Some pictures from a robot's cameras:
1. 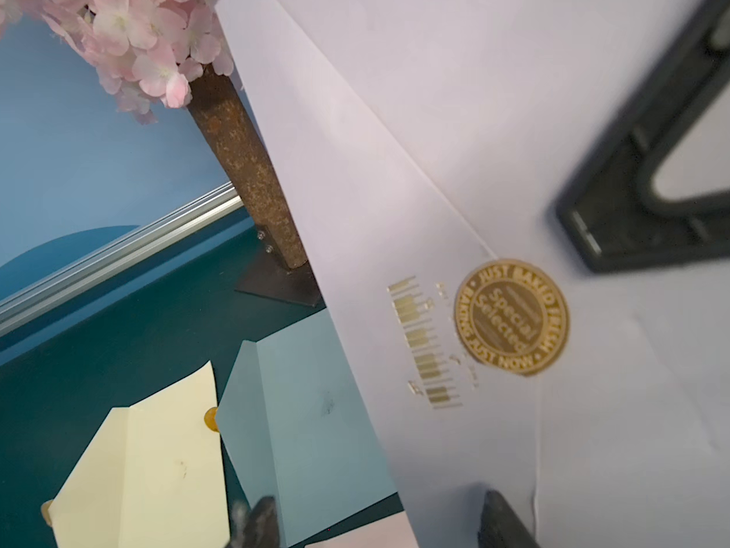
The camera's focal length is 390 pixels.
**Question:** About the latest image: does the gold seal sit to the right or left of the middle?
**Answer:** right

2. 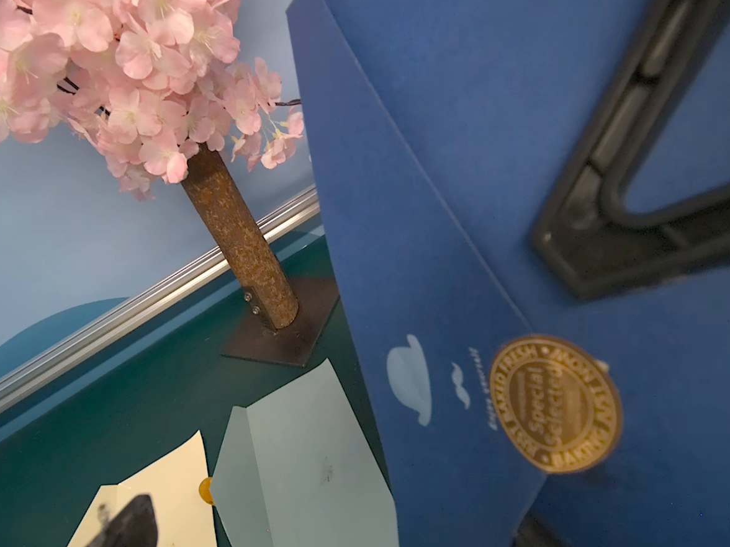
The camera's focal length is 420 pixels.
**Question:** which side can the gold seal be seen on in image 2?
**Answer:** right

